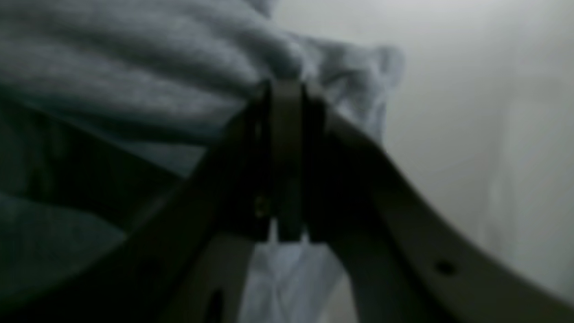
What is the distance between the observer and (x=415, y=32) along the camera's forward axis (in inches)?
8.53

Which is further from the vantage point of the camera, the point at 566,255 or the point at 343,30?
the point at 566,255

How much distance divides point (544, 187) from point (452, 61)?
0.123 metres

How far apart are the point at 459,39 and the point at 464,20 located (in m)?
0.012

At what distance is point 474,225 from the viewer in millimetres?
253

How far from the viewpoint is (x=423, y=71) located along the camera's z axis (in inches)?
8.76

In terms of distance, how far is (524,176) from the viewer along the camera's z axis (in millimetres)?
259

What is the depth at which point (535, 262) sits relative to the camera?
0.275 metres

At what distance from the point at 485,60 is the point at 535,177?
3.74 inches

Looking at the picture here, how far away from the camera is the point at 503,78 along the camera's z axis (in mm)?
240

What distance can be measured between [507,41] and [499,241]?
137 millimetres

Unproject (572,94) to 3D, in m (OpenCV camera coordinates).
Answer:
(0.205, -0.048, 0.258)

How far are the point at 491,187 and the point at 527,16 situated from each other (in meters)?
0.116

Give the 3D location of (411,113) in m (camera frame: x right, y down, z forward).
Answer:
(0.076, -0.029, 0.225)

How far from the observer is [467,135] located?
0.239 meters

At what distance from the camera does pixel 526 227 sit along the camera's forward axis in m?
0.267

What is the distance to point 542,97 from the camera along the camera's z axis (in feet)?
0.823

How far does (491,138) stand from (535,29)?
0.079m

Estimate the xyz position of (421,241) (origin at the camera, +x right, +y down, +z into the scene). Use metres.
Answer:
(0.023, 0.013, 0.063)
